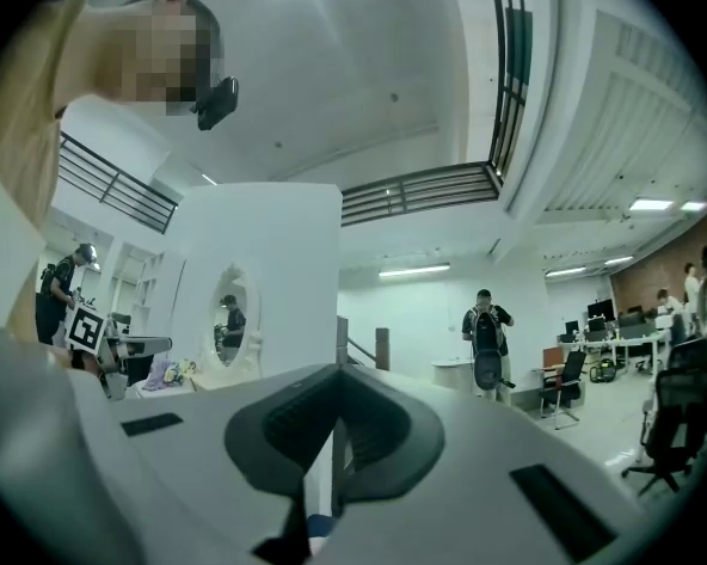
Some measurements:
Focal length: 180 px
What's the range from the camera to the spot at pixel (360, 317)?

Roughly 365.8 cm.

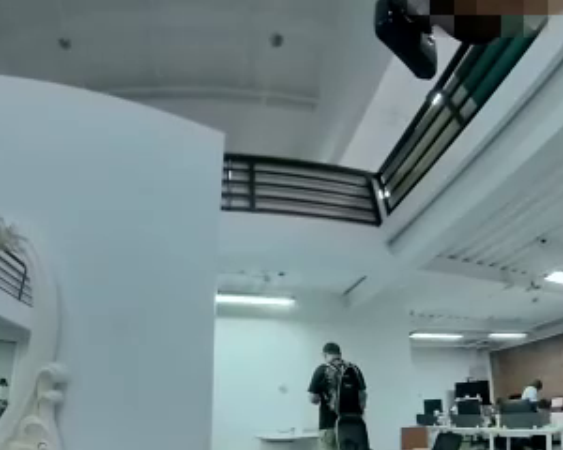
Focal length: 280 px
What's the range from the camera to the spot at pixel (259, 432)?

Roughly 270.0 cm.

